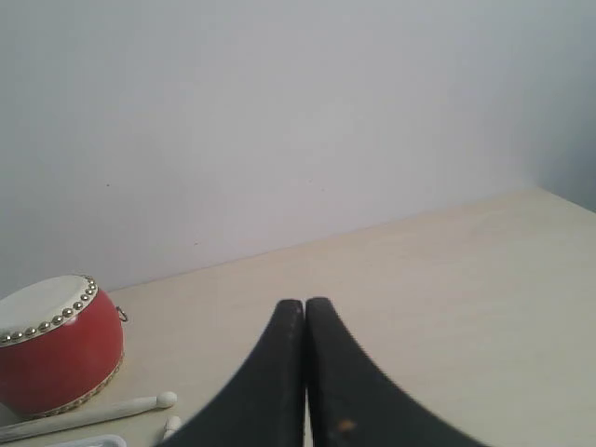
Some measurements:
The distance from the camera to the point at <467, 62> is 24.6 inches.
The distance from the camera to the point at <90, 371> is 18.5 inches.
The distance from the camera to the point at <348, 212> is 27.4 inches.
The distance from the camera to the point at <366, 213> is 27.6 inches.
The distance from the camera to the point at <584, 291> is 18.5 inches.
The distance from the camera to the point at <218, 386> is 17.9 inches.
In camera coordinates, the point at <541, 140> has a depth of 27.0 inches.
